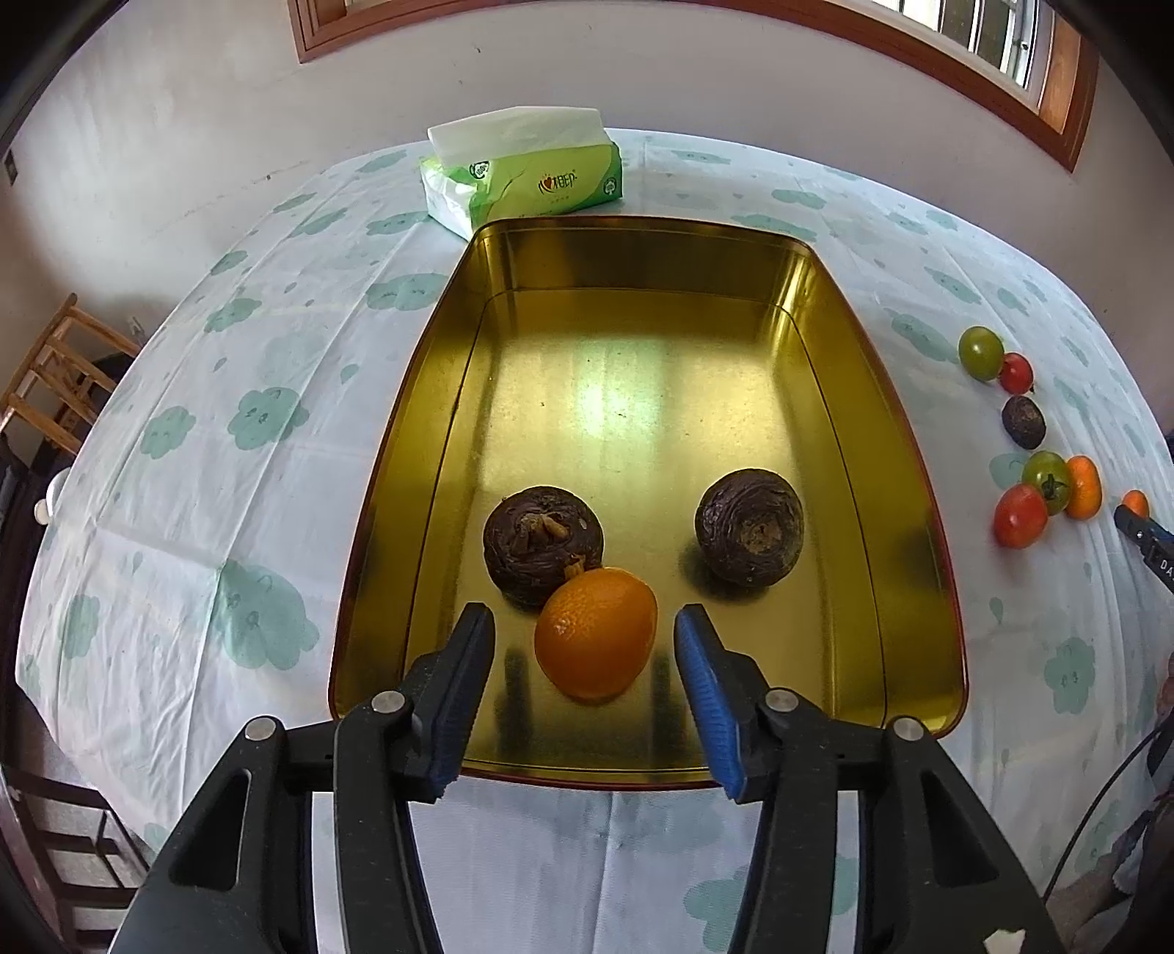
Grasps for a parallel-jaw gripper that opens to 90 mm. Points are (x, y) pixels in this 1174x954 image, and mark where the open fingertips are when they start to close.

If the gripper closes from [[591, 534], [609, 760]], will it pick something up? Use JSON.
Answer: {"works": true}

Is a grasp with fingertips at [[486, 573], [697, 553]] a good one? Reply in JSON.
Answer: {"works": false, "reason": "slips"}

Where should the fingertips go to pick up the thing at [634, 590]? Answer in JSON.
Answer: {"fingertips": [[506, 640], [681, 641]]}

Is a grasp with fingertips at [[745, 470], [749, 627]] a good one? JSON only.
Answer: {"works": true}

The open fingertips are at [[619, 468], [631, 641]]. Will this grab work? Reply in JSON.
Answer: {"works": false, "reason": "misses"}

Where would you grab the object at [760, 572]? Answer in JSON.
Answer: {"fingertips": [[674, 494], [809, 592]]}

